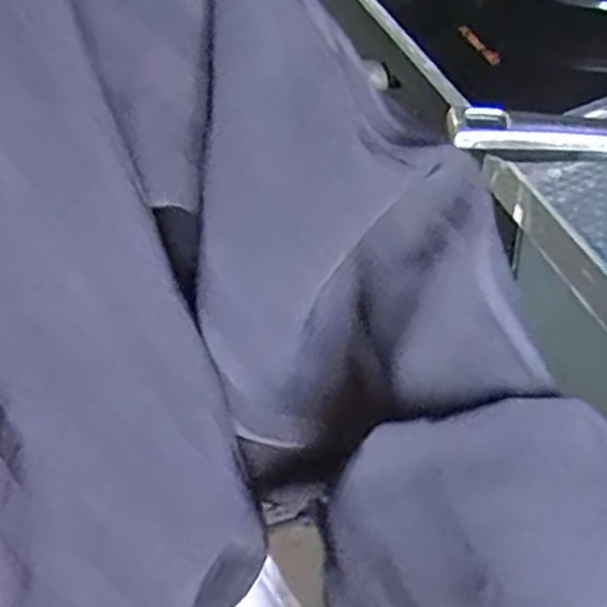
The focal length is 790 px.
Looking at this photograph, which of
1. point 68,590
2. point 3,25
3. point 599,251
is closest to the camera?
point 3,25

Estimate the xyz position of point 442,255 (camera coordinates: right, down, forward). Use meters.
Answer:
(0.042, -0.015, 0.237)

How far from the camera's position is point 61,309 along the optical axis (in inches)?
8.54

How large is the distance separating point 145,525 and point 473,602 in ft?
0.346

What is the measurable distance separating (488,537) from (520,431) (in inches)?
1.20

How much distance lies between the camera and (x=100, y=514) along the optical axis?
25.3cm

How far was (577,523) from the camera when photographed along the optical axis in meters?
0.210

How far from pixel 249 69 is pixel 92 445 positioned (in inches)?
4.52

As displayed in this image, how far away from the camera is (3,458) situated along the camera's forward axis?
219 millimetres

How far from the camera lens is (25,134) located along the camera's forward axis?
0.632ft

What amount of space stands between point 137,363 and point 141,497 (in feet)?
0.152

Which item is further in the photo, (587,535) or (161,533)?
(161,533)

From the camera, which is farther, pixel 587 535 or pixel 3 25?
pixel 587 535

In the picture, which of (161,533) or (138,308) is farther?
(161,533)

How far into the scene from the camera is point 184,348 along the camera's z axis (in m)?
0.240

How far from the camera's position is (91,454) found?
0.797 ft

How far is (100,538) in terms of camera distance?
256 millimetres

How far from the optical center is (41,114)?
0.192 m

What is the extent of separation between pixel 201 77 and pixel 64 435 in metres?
0.105

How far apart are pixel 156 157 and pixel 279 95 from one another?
0.120 ft

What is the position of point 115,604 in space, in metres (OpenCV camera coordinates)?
(-0.055, 0.090, 0.265)

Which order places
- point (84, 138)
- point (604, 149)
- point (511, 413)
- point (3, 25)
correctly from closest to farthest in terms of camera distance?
point (3, 25)
point (84, 138)
point (511, 413)
point (604, 149)

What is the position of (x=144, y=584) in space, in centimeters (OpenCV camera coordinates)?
(-4.7, 8.5, 26.7)
